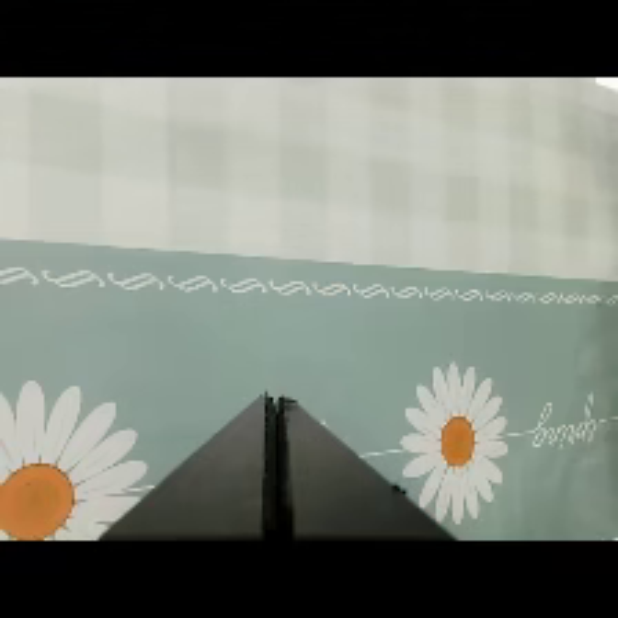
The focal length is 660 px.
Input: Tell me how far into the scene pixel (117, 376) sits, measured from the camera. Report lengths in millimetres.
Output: roughly 353 millimetres
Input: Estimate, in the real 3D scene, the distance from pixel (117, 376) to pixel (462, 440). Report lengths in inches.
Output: roughly 10.7 inches
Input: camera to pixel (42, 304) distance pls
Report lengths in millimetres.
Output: roughly 333 millimetres
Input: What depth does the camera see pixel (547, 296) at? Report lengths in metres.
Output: roughly 0.567 metres
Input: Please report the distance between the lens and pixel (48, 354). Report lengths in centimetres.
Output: roughly 33.3 centimetres
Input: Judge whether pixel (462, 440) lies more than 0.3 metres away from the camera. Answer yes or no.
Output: yes
